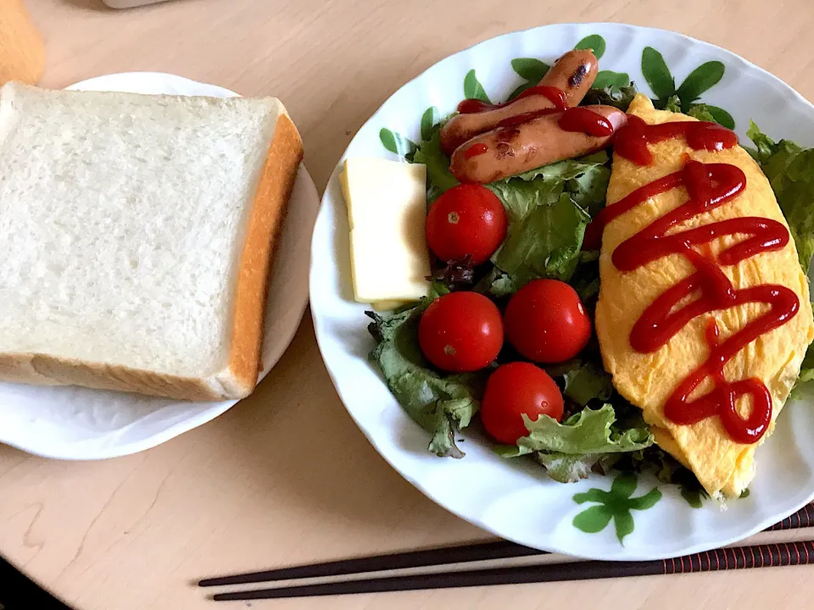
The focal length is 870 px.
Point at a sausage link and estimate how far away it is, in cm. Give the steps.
Location: (527, 146)
Endpoints: (449, 167), (626, 121)
Size in the image = sqrt((626 - 449)^2 + (167 - 121)^2) = 183 px
Actual size ≈ 7.2 cm
Distance from the camera = focal length * actual size / size in the image = 870 * 7.2 / 183 = 34.2 cm
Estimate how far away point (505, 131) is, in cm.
34.3
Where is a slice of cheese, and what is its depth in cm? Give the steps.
Location: (387, 228)
Endpoints: (378, 158), (393, 299)
Size in the image = sqrt((393 - 378)^2 + (299 - 158)^2) = 142 px
Actual size ≈ 5.5 cm
Distance from the camera = focal length * actual size / size in the image = 870 * 5.5 / 142 = 33.7 cm
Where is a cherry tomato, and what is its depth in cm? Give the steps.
Location: (466, 224)
Endpoints: (429, 246), (501, 203)
Size in the image = sqrt((501 - 429)^2 + (246 - 203)^2) = 84 px
Actual size ≈ 3.2 cm
Distance from the camera = focal length * actual size / size in the image = 870 * 3.2 / 84 = 33.1 cm
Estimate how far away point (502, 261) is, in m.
0.344
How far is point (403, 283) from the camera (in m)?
0.335
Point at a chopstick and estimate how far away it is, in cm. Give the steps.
Location: (384, 563)
Endpoints: (198, 584), (542, 551)
Size in the image = sqrt((542 - 198)^2 + (584 - 551)^2) = 346 px
Actual size ≈ 12.5 cm
Distance from the camera = focal length * actual size / size in the image = 870 * 12.5 / 346 = 31.4 cm
